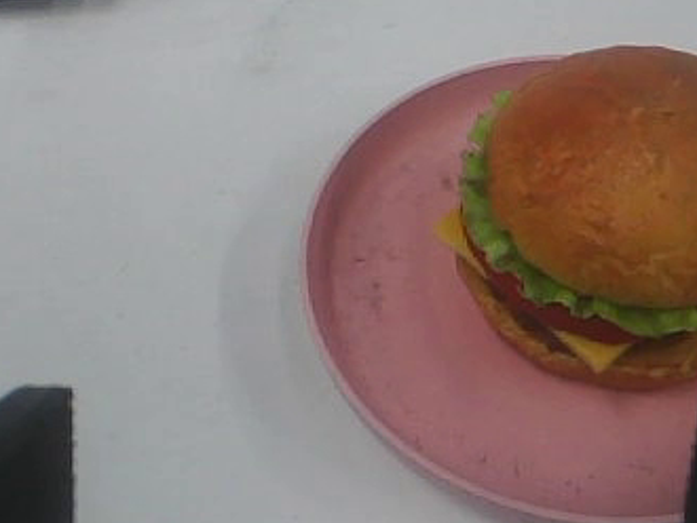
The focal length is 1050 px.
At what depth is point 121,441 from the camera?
39.2cm

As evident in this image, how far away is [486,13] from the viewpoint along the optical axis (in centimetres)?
51.3

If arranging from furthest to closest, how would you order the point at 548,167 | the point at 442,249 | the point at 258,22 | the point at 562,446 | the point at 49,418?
1. the point at 258,22
2. the point at 442,249
3. the point at 562,446
4. the point at 548,167
5. the point at 49,418

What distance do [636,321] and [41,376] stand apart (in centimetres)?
22.2

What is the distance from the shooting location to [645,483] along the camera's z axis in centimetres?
36.6

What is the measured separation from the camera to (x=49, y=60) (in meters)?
0.508

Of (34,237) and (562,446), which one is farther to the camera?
(34,237)

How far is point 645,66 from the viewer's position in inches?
13.41

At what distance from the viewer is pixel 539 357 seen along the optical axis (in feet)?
1.234

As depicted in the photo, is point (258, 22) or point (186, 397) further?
point (258, 22)

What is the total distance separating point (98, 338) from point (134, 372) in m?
0.022

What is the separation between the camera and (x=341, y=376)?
0.373 metres

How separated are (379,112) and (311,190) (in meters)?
0.046

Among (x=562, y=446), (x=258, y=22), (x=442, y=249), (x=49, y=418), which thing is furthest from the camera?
(x=258, y=22)

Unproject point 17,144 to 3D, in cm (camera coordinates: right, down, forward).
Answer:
(-14.8, -5.3, 47.8)

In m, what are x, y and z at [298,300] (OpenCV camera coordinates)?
(-0.020, 0.015, 0.423)

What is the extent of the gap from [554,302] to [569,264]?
0.017 metres

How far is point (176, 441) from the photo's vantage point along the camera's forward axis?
39.1 cm

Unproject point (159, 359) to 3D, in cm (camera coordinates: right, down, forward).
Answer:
(-7.2, 3.7, 41.0)

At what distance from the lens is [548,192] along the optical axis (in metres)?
0.335

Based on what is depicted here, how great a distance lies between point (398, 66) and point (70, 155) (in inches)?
6.12

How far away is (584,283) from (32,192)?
0.249 metres

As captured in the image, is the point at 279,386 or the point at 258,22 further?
the point at 258,22
